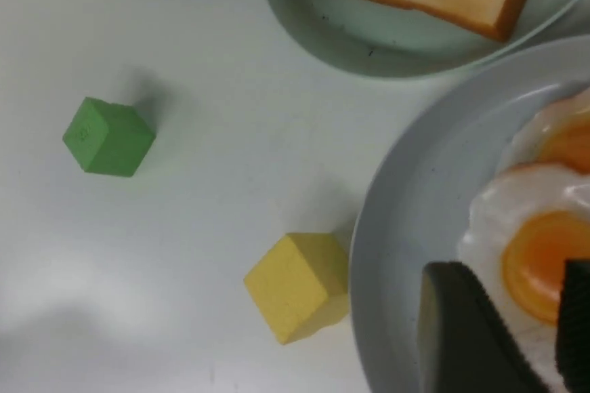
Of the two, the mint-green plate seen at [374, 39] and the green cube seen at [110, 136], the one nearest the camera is the mint-green plate.
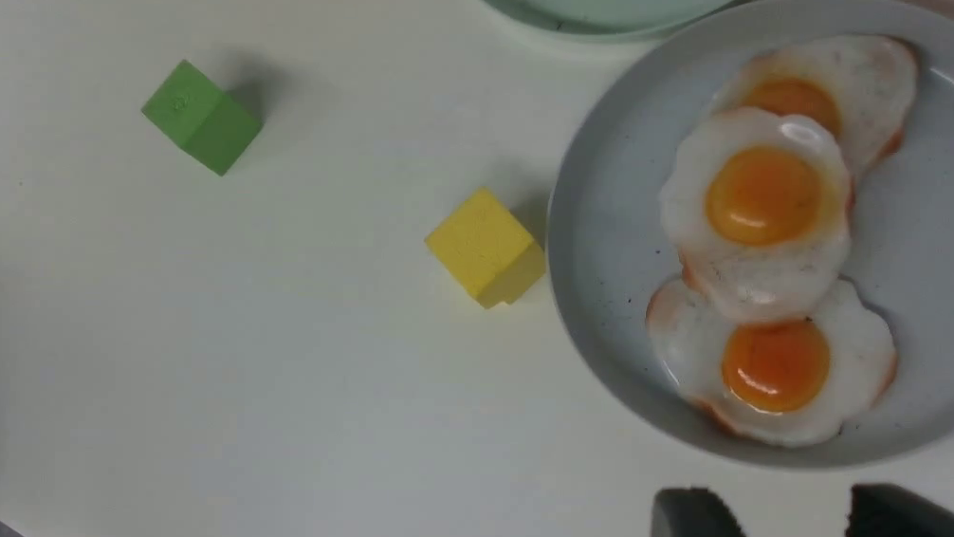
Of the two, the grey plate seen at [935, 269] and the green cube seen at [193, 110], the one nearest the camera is the grey plate.
